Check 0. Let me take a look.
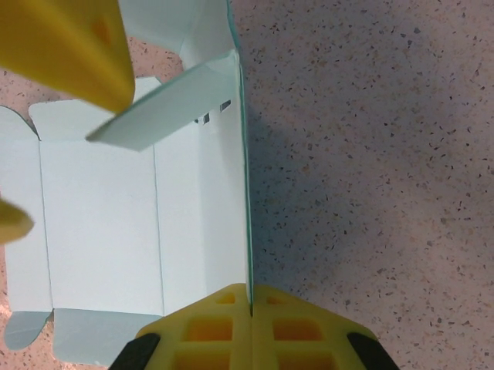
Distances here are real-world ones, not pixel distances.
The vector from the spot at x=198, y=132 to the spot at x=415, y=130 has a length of 150 millimetres.
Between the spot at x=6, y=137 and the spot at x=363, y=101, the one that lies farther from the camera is the spot at x=6, y=137.
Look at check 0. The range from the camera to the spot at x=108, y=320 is 235 millimetres.
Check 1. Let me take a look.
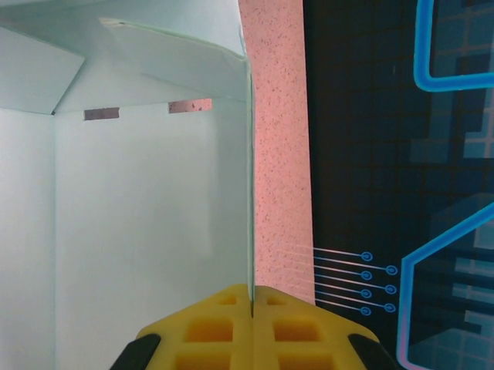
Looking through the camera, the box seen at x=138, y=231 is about 142 millimetres away.
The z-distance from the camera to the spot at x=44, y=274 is 135 millimetres.
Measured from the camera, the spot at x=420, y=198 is 445 millimetres away.
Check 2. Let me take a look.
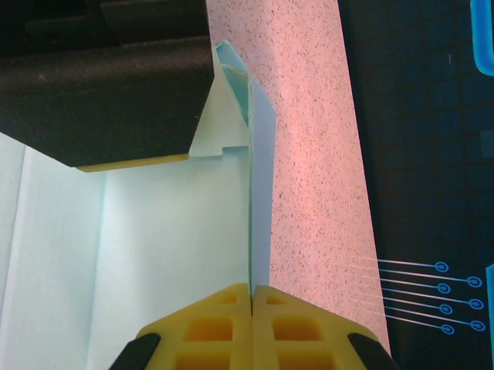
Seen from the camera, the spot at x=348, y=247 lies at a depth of 407 millimetres.
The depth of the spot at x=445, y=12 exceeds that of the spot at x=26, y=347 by 225 millimetres.
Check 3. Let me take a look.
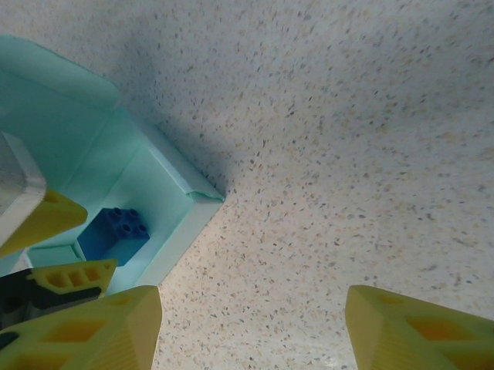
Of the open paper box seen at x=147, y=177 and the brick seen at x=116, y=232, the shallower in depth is the brick.
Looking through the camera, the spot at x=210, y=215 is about 219 millimetres away.
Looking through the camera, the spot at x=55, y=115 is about 194 millimetres away.
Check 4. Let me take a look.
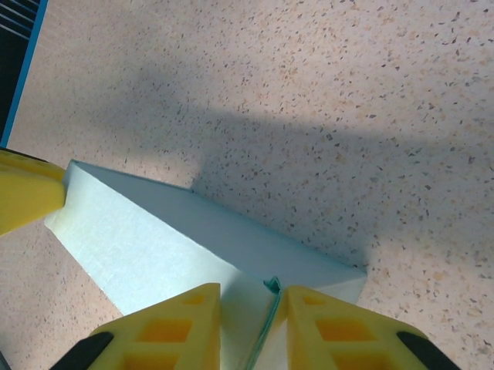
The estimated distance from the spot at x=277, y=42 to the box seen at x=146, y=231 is 181 millimetres.
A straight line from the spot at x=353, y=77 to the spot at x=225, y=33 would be 135 millimetres long.
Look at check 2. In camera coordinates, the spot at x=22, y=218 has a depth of 139 millimetres.
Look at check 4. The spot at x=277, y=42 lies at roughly 233 millimetres from the camera.
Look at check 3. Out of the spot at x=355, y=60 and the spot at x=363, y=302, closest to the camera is the spot at x=363, y=302.
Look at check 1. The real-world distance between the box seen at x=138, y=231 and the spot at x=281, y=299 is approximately 87 millimetres.
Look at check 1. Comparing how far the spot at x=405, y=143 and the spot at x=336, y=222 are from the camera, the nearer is the spot at x=405, y=143.
